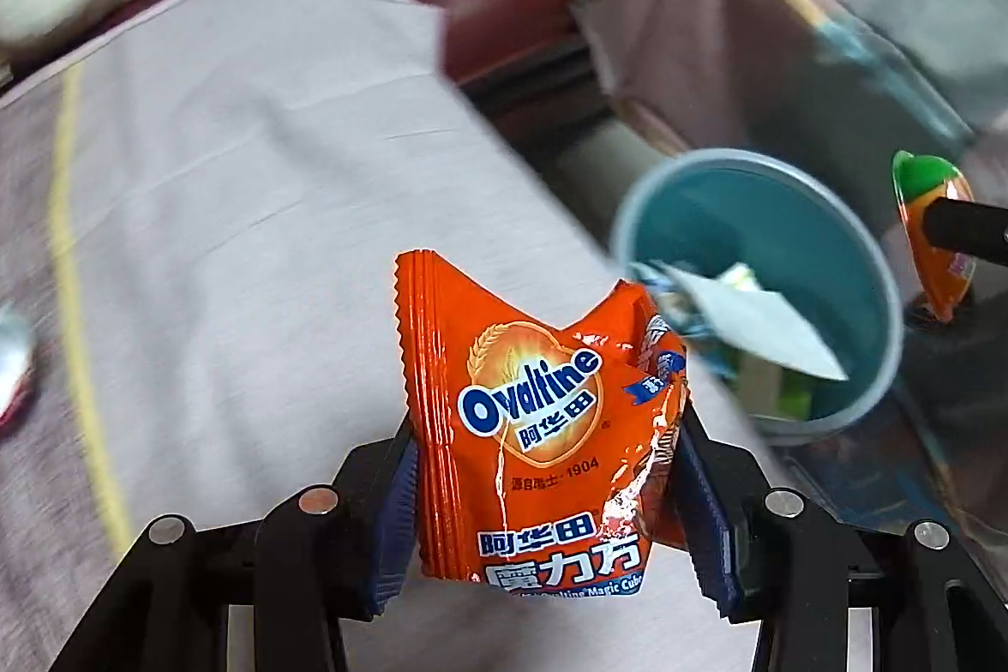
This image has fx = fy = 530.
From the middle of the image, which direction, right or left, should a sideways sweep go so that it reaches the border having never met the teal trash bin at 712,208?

Left.

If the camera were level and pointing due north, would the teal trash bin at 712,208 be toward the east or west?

East.

